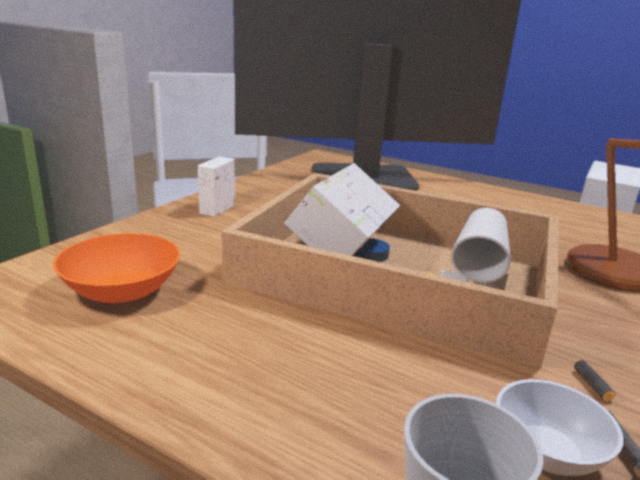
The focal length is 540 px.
What's the depth to the cap at column 374, row 250? (Unit: centimeters) Tell me briefly. -> About 79 cm.
How far away from the viewer does the battery at column 594, row 380 sit? (Unit: centimeters) Answer in a sentence. -> The battery at column 594, row 380 sits about 54 cm away.
Let me know the depth of the point at column 449, row 275. (Unit: centimeters) Tell me briefly. -> Roughly 69 cm.
